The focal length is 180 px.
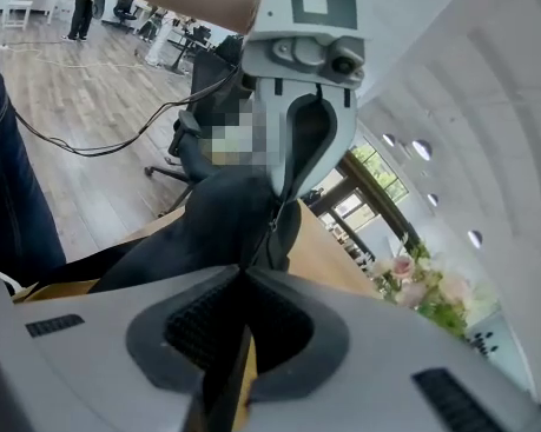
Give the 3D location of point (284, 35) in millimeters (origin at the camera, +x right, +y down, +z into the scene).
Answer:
(15, -119, 83)

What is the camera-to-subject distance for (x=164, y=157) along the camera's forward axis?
1345mm

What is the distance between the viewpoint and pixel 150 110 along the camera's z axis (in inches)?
60.03

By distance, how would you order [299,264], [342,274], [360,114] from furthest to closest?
[360,114]
[342,274]
[299,264]

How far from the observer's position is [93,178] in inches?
32.43

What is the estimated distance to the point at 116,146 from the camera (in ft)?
3.424

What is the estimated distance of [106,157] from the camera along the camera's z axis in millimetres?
945

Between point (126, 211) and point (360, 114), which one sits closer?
point (126, 211)

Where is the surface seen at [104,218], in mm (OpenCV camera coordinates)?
(-971, 58, 796)

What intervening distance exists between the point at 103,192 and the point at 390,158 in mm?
6496

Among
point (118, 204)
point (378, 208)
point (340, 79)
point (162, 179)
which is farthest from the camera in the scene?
point (162, 179)

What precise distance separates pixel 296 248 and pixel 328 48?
18.82 inches

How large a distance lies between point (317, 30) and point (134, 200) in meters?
1.310

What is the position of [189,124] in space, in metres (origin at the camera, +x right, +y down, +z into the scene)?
(-0.382, -0.432, 0.713)

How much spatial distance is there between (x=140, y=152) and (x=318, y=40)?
1.624m

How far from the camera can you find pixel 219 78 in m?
0.921

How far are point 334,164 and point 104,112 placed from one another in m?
2.077

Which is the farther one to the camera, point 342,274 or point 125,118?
point 125,118

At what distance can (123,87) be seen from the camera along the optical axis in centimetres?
137.4

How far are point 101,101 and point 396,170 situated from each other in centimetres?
684.8

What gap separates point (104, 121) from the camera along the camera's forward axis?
103.3cm

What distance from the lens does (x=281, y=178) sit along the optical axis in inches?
5.63
